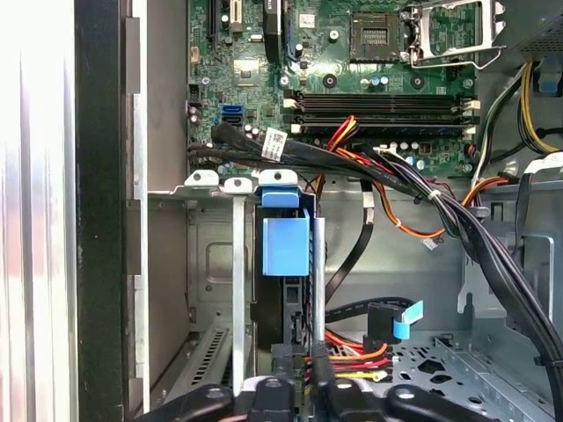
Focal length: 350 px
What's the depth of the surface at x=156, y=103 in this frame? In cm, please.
In this image, the depth of the surface at x=156, y=103 is roughly 21.9 cm.

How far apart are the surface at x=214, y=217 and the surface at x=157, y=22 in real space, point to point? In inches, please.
A straight line from the surface at x=214, y=217 to the surface at x=157, y=22 would be 6.1 in long.

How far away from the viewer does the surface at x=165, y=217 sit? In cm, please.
The distance from the camera to the surface at x=165, y=217 is 24.8 cm.

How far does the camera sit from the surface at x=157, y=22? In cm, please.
The range from the camera to the surface at x=157, y=22 is 22.1 cm.

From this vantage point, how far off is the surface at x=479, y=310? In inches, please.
The surface at x=479, y=310 lies at roughly 10.1 in from the camera.

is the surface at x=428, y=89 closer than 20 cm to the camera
No

